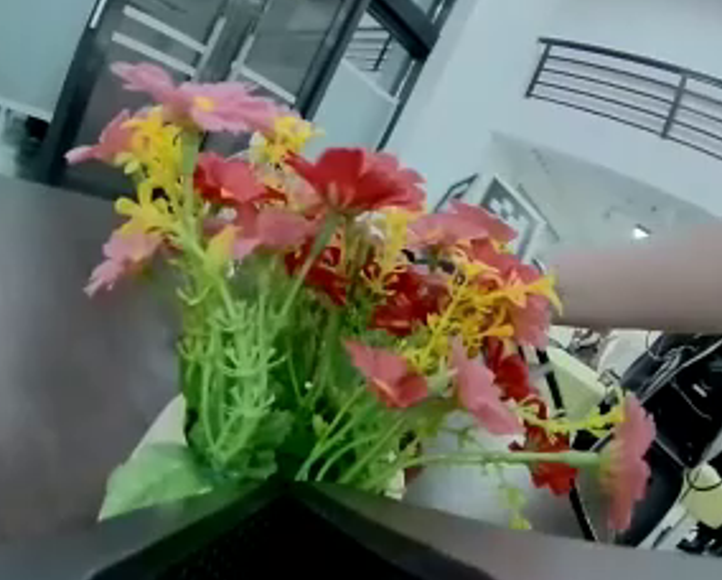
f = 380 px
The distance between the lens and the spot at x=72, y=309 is 0.26 meters.
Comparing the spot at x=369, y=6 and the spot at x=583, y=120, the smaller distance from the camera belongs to the spot at x=369, y=6.
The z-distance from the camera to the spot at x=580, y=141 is 3.73 meters.
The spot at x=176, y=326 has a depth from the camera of 0.33 meters.
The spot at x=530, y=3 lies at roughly 3.61 meters from the camera.
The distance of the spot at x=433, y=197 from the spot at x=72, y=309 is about 3.98 meters.
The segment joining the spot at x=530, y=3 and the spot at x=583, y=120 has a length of 1.41 meters.
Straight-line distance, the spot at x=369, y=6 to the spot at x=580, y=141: 2.49 meters.
